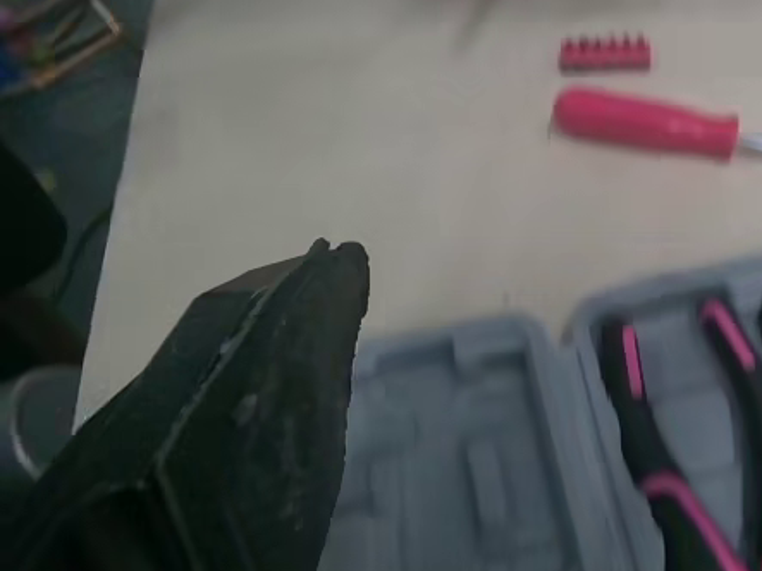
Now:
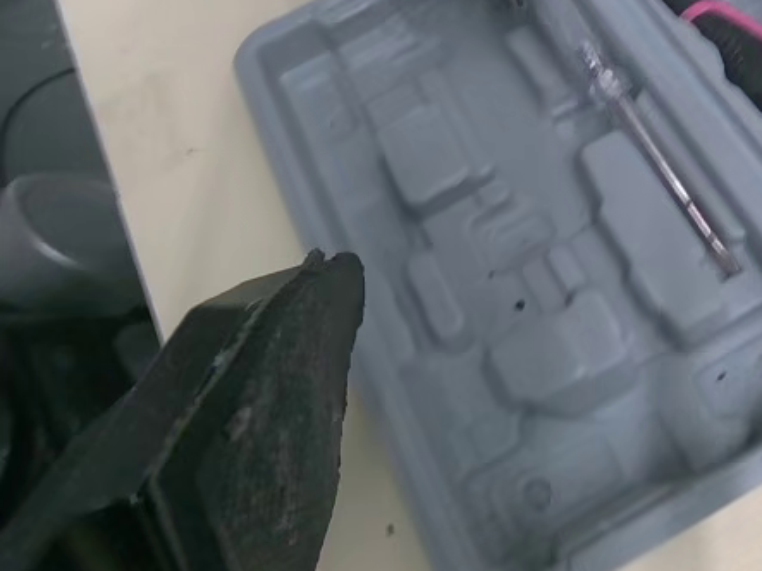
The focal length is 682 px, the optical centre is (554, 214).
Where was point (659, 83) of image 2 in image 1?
[589, 568]
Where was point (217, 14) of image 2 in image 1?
hidden
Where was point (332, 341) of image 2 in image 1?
on the gripper
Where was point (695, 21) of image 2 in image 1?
[650, 499]
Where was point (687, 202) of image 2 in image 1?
out of view
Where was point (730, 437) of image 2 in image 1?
out of view
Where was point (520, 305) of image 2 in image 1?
out of view
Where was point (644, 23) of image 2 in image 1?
[597, 489]
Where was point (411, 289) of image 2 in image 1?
out of view
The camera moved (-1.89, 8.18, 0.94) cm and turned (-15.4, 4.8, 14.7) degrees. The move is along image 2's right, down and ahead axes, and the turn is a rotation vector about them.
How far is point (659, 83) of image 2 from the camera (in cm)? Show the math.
Same point in image 1: (589, 568)
Lens distortion: small
Without the rotation = (589, 568) rotated by (15.4, -4.8, -14.7) degrees = (590, 349)
Parallax in y = 349 - 83 = 266 px
Pixels from centre = 349 - 214 = 135 px
Depth = (focal length * move down - pixels from centre * move ahead) / parallax = (682 * 8.18 - 135 * 0.94) / 266 = (5578.76 - 126.9) / 266 = 5451.86 / 266 = 20.5 cm
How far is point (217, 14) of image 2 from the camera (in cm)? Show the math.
Same point in image 1: hidden, so can't triangulate
Depth: about 25.4 cm
